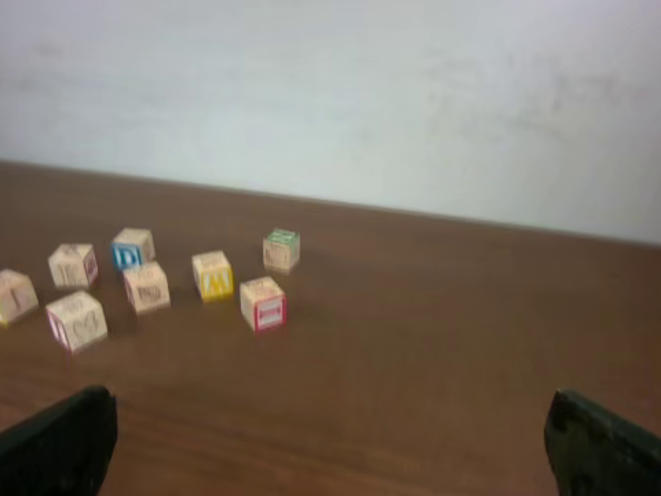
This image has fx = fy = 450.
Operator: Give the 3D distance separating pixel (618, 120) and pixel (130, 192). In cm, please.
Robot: The real-world distance between pixel (618, 120) and pixel (130, 192) is approximately 63.8 centimetres.
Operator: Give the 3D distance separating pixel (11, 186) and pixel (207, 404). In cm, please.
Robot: The real-world distance between pixel (11, 186) and pixel (207, 404) is approximately 52.1 centimetres.
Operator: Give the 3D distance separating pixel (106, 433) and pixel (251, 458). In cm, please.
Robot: The real-world distance between pixel (106, 433) and pixel (251, 458) is approximately 20.8 centimetres.
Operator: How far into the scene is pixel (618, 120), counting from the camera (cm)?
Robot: The distance from the camera to pixel (618, 120) is 52.5 centimetres.
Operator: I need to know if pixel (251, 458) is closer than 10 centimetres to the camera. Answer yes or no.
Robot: no
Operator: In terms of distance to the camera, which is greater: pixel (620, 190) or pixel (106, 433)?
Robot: Between pixel (620, 190) and pixel (106, 433), the one lying at greater depth is pixel (620, 190).
